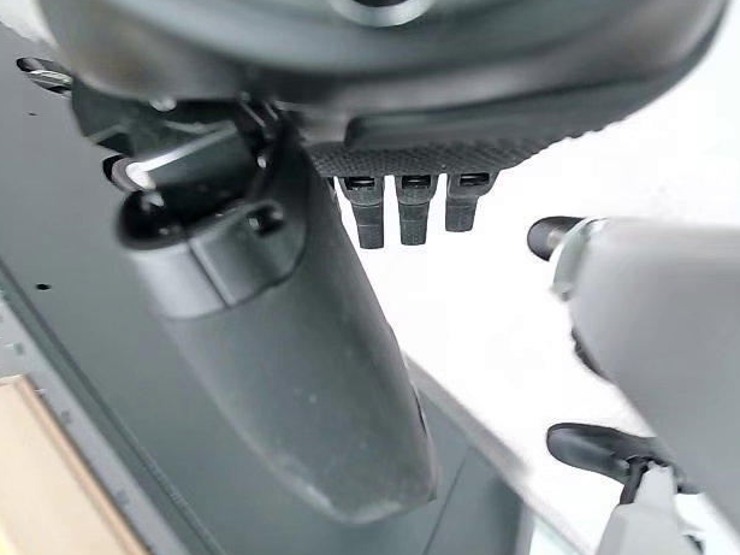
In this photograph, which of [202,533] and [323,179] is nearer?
[323,179]

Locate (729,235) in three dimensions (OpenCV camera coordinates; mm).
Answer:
(145, -17, 146)

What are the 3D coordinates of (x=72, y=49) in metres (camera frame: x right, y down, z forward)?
(-0.041, -0.031, 0.049)

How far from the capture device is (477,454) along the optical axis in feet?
1.997

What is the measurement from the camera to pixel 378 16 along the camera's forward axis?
0.046 m

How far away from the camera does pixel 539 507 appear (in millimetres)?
584

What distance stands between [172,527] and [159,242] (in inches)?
13.92

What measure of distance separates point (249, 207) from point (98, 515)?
1.306ft

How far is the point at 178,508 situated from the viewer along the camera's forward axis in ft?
1.014

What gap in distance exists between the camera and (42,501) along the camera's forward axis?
0.300 meters

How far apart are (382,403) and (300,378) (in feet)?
0.075

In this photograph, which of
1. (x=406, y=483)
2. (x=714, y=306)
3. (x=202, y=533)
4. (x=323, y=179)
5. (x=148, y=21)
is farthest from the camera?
(x=202, y=533)

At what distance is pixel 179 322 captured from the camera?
0.186 feet

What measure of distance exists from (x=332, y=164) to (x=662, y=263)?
0.541 ft

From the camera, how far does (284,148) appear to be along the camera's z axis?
5.9cm

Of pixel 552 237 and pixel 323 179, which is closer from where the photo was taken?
pixel 323 179

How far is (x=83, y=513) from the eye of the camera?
306 mm

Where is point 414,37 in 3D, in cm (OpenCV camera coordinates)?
(0.6, -3.2, 4.9)

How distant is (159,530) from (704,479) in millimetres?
364

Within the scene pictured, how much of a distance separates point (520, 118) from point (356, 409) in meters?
0.064

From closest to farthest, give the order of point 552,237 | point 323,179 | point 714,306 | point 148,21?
point 148,21
point 323,179
point 714,306
point 552,237

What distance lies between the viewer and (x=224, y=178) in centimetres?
5.6
